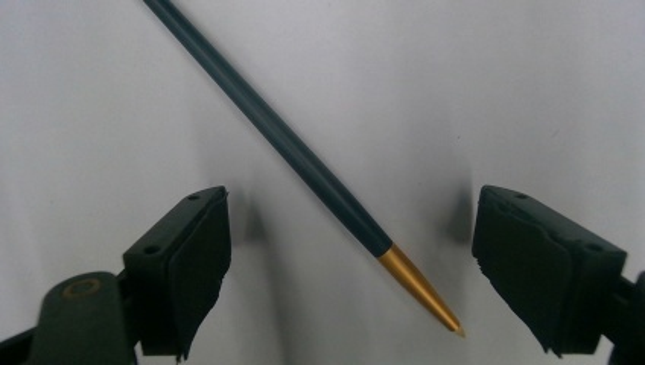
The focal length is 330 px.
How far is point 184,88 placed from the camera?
0.099 meters

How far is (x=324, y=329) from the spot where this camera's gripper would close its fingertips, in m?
0.045

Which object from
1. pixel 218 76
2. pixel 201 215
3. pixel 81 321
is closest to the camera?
pixel 81 321

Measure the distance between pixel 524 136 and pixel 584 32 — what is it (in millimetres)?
34

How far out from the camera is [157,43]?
0.097 metres

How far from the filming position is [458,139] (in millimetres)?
102

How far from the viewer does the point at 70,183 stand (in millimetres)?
104

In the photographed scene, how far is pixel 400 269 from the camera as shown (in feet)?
0.338

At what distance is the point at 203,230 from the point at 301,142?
4.2 cm

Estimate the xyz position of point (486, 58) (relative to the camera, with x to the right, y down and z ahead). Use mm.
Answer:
(49, -37, 98)

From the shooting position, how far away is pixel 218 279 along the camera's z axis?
82mm

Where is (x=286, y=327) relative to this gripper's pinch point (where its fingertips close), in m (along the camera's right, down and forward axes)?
(-0.021, 0.043, 0.001)

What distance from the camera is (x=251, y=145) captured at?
102 mm

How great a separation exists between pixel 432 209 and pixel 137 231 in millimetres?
96

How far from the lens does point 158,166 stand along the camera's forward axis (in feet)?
0.338

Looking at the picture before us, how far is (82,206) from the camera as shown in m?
0.105

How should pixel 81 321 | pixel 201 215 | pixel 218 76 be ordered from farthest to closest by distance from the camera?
pixel 218 76 > pixel 201 215 > pixel 81 321

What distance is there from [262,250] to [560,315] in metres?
0.079

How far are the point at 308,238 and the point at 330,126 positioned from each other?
0.036m

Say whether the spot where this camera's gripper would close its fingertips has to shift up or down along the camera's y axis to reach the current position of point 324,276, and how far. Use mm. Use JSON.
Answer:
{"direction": "down", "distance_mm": 25}

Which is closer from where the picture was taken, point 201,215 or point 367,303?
point 201,215

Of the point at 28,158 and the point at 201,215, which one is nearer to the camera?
the point at 201,215

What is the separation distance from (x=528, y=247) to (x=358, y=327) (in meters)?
0.065

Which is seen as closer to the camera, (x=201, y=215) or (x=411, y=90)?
(x=201, y=215)

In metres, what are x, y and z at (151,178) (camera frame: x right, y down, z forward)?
(-0.054, -0.001, 0.104)

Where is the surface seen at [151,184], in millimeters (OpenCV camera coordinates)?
(-54, 1, 104)

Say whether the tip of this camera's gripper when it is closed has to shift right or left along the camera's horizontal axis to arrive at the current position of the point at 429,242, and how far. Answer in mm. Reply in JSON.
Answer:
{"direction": "right", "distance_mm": 26}
